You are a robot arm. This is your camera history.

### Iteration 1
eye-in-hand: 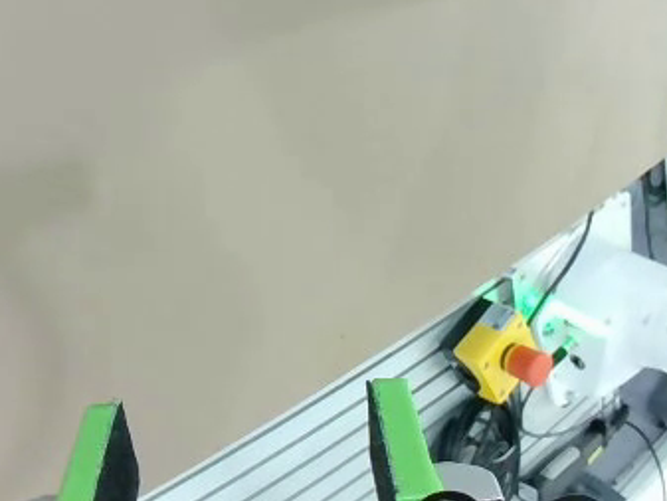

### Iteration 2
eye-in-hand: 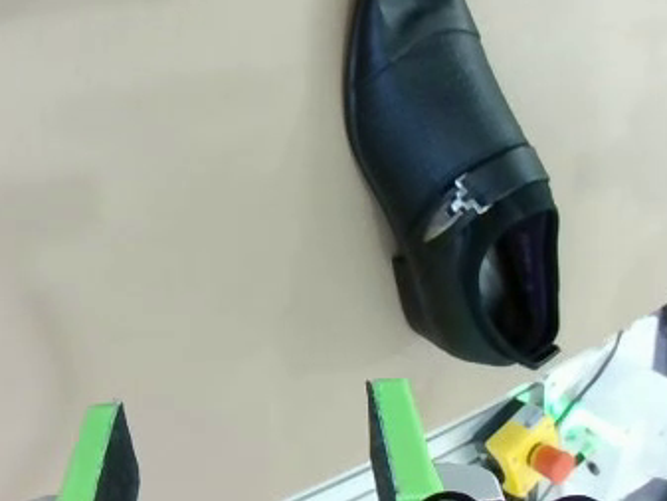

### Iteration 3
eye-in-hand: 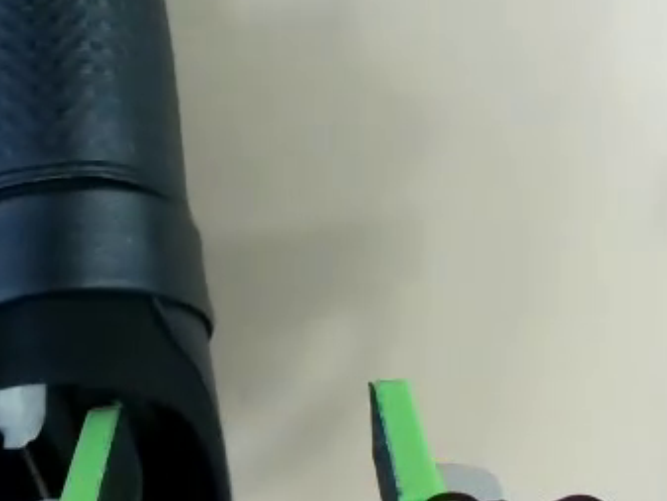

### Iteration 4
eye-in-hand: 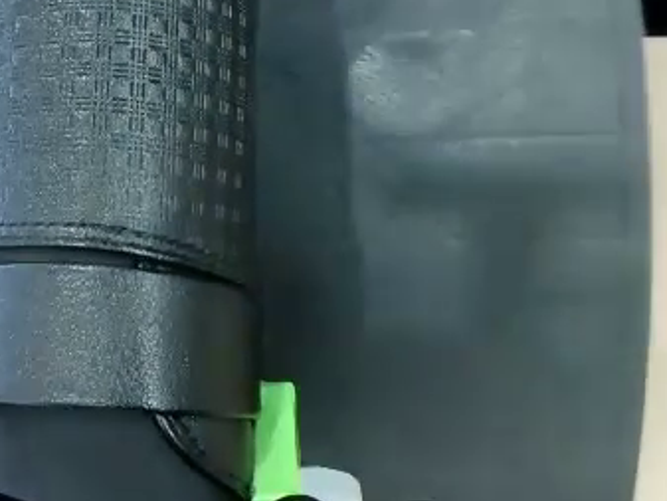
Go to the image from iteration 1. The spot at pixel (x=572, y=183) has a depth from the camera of 59 centimeters.
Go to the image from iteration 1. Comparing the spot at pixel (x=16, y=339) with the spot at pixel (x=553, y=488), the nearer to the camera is the spot at pixel (x=16, y=339).
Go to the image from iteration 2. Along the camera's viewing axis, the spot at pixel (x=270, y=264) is 43 centimeters out.
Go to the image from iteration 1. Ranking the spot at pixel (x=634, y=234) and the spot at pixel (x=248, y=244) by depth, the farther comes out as the spot at pixel (x=634, y=234).
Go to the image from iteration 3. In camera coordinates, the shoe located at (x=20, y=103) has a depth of 14 centimeters.
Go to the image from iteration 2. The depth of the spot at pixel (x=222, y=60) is 38 centimeters.
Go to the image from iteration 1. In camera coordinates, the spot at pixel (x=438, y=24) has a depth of 45 centimeters.
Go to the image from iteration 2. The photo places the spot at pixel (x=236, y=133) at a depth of 40 centimeters.
